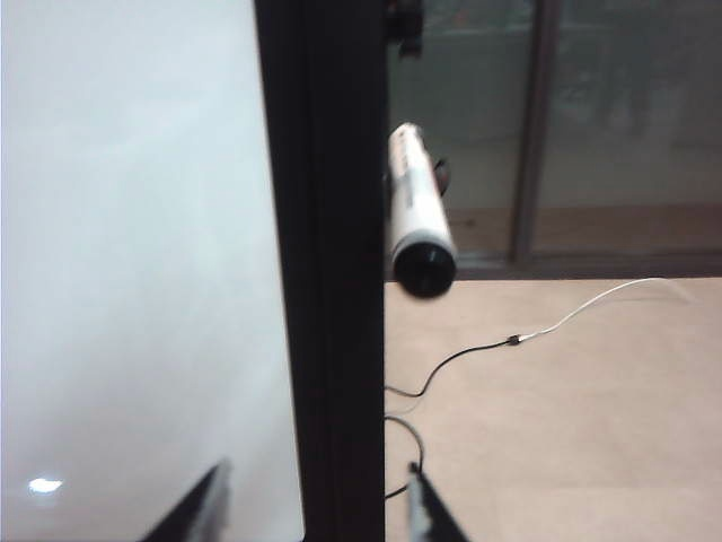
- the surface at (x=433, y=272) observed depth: 12 cm
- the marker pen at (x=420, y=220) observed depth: 13 cm
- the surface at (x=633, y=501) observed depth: 108 cm
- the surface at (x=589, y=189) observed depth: 181 cm
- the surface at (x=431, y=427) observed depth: 129 cm
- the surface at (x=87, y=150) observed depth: 17 cm
